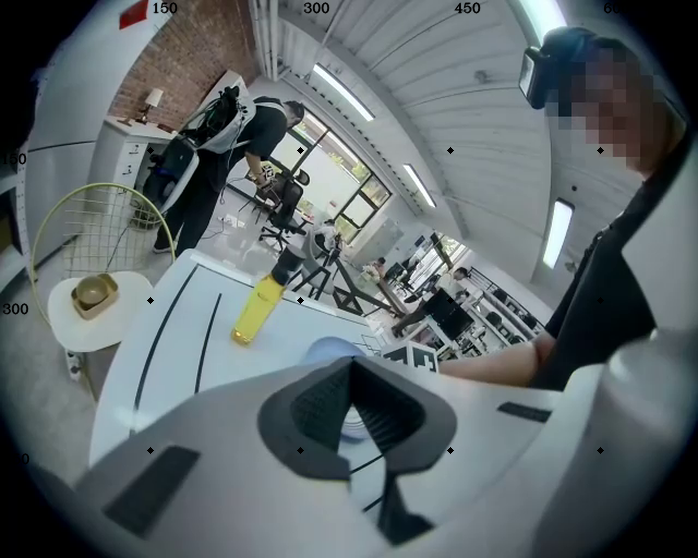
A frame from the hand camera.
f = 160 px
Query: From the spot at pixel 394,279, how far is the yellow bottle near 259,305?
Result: 478 cm
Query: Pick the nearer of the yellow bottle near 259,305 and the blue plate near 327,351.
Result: The yellow bottle
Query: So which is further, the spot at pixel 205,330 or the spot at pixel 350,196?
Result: The spot at pixel 350,196
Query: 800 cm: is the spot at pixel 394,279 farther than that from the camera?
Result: No
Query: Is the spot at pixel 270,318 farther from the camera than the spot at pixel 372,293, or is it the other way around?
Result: The spot at pixel 372,293
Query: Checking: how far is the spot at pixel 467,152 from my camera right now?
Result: 169 cm
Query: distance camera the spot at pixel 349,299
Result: 160 cm
